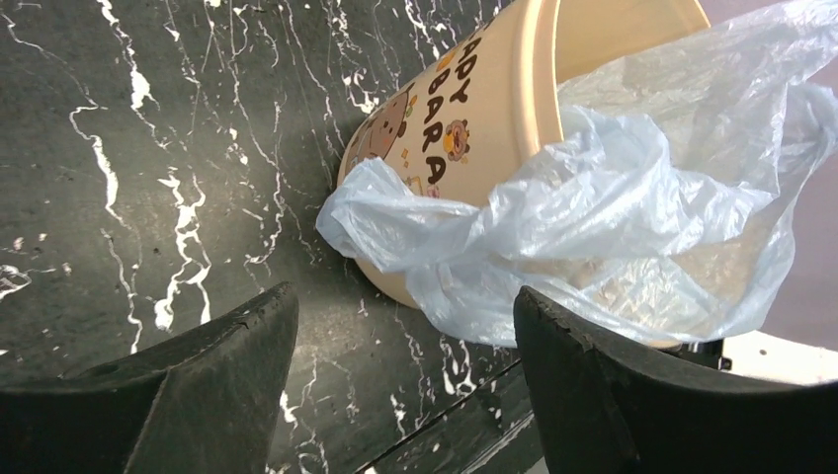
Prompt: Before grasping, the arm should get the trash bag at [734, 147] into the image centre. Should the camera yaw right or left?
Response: right

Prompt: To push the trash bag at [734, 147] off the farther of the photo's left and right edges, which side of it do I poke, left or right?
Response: right

